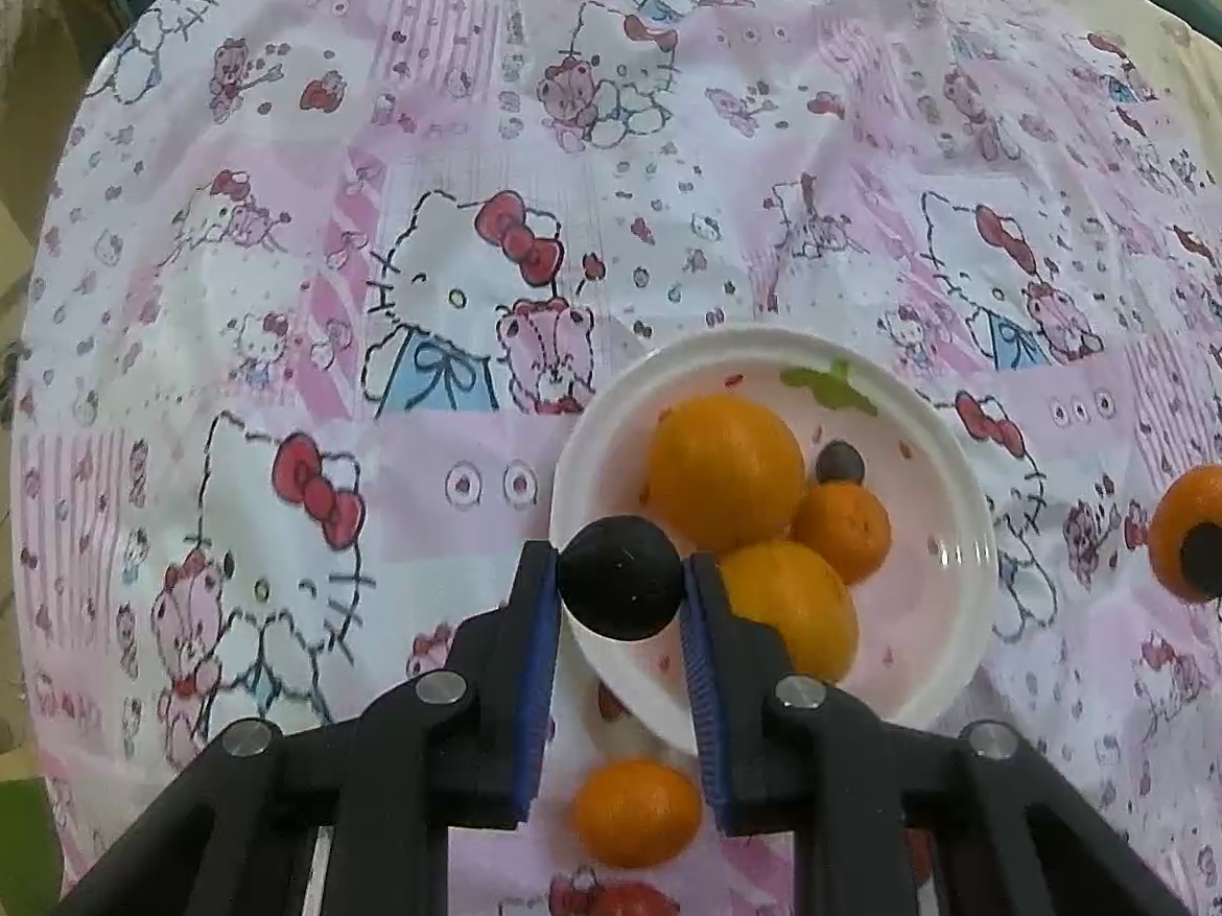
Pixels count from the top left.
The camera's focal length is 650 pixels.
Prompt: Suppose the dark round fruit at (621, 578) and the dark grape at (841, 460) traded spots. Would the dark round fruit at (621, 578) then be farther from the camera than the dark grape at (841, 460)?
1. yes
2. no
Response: 1

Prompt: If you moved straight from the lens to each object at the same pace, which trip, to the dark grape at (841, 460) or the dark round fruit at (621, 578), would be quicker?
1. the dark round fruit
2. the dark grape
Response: 1

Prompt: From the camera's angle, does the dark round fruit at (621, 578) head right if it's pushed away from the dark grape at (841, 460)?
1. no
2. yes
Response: 1

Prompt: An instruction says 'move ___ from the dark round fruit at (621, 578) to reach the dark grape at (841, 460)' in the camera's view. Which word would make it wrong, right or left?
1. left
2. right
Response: 1

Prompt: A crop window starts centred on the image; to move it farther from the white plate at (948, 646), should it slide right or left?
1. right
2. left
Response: 2

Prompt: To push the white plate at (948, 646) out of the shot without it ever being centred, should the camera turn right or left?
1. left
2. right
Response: 1

